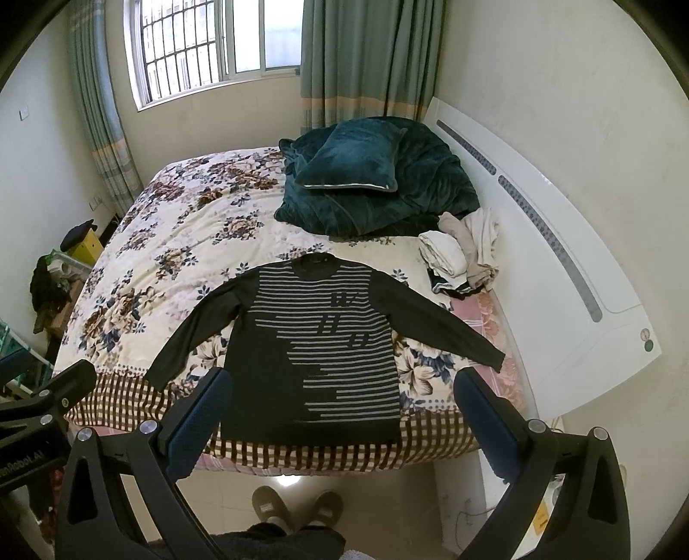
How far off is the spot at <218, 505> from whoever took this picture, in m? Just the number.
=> 0.820
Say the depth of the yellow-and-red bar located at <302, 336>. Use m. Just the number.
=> Yellow-and-red bar not visible.
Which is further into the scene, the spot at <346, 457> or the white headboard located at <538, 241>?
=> white headboard located at <538, 241>
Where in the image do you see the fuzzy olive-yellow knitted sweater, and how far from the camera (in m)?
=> No fuzzy olive-yellow knitted sweater in view.
